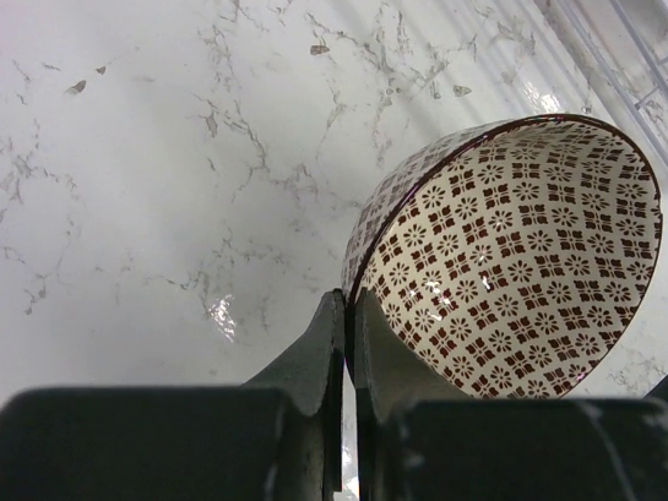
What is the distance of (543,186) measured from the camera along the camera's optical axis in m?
0.17

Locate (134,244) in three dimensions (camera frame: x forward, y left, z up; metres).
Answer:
(0.248, 0.101, 0.003)

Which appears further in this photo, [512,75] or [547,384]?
[512,75]

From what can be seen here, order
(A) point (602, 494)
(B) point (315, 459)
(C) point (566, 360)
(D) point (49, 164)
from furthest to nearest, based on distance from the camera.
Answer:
1. (D) point (49, 164)
2. (C) point (566, 360)
3. (B) point (315, 459)
4. (A) point (602, 494)

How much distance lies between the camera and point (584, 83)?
0.29 m

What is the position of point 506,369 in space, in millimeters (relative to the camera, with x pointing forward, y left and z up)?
(182, -67, -46)

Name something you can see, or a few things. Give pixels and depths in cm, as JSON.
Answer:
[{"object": "dish rack", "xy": [645, 64], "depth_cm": 29.4}]

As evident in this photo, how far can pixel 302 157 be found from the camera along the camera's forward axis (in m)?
0.26

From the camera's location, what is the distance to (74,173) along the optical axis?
0.25 m

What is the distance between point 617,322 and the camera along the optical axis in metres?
0.17

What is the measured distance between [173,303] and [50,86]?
12.6 centimetres

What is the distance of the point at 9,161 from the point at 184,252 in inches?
3.75

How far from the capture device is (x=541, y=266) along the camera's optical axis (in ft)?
0.59

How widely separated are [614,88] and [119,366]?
1.078ft

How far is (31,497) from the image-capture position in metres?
0.03

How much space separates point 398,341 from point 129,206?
193 mm

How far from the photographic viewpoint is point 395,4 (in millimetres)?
273
